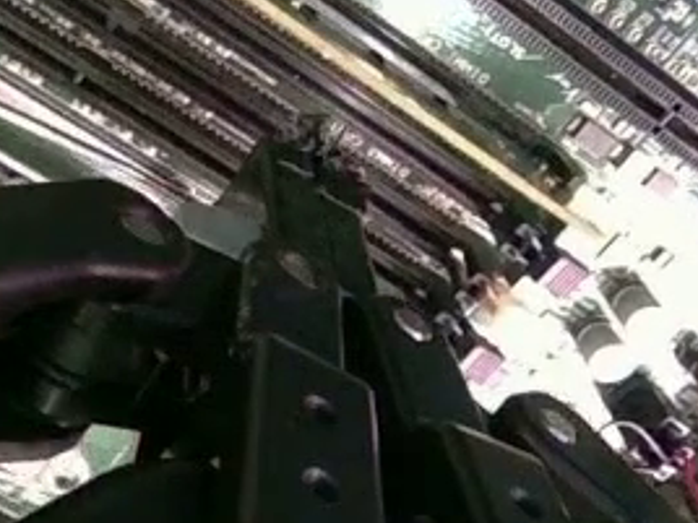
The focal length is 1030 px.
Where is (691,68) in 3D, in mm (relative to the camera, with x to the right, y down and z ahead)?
(55, -31, 175)

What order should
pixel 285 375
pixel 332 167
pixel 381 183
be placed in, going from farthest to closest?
pixel 381 183
pixel 332 167
pixel 285 375

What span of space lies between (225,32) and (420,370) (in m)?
0.069

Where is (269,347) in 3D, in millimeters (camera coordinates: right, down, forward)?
(-8, 8, 99)

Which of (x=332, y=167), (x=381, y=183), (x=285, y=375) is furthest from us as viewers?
(x=381, y=183)

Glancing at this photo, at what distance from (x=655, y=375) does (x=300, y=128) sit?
0.087m

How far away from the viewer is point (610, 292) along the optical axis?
194mm

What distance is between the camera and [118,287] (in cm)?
10.3

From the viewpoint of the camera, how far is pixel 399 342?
0.402 ft

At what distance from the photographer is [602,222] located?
0.540 ft

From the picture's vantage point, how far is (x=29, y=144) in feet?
0.544

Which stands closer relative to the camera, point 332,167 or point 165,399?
point 165,399

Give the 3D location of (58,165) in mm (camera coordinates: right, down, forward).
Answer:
(-49, -16, 168)

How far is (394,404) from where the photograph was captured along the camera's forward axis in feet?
0.364

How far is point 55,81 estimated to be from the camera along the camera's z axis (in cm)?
16.1

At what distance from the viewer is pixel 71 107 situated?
0.540ft

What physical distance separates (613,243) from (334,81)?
0.059 meters

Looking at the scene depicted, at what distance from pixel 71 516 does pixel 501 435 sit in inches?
2.28

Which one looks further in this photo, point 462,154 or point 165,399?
point 462,154

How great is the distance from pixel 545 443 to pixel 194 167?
8.0cm

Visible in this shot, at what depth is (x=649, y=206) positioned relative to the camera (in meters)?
0.186

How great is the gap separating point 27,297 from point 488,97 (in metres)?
0.099

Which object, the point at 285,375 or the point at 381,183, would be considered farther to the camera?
the point at 381,183
